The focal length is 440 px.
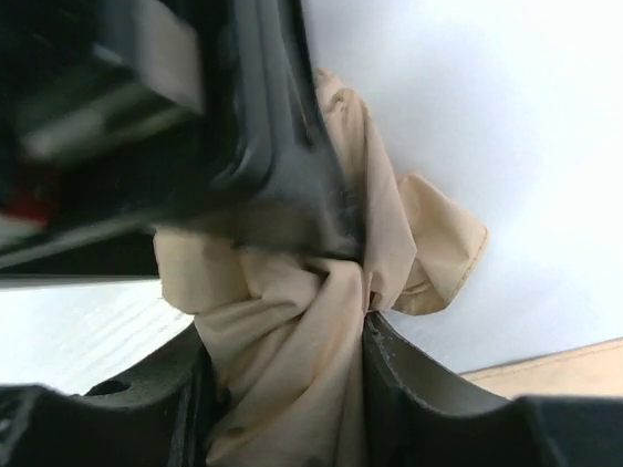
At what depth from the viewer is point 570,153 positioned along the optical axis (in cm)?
15.0

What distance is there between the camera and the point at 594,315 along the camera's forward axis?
153 mm

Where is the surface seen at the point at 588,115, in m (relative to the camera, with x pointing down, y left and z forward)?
(-0.041, -0.096, 0.150)

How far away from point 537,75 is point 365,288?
0.096 metres

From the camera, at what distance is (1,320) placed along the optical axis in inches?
5.49

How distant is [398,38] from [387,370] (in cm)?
11.0

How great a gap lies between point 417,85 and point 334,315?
0.085 metres

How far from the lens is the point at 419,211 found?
5.89 inches

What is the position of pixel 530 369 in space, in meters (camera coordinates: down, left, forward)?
(0.048, -0.078, 0.152)

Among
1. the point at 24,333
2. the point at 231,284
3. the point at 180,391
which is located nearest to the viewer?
the point at 180,391

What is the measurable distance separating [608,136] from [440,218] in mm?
66

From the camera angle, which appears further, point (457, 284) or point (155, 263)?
point (457, 284)

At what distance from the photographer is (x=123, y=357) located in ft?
0.468

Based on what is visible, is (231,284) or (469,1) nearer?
(231,284)

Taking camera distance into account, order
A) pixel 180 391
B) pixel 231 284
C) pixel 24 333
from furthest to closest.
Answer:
pixel 24 333, pixel 231 284, pixel 180 391

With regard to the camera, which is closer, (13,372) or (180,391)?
(180,391)

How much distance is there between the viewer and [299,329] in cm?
10.3

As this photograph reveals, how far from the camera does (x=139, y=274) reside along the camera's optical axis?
0.110 metres

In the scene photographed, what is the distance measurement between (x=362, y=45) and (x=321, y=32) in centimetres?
1.4

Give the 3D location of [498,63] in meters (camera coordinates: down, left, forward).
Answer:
(-0.057, -0.063, 0.147)

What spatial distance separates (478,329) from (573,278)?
3.9cm

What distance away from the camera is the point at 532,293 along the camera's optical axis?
15.1cm

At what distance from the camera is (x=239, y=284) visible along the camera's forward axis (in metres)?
0.105
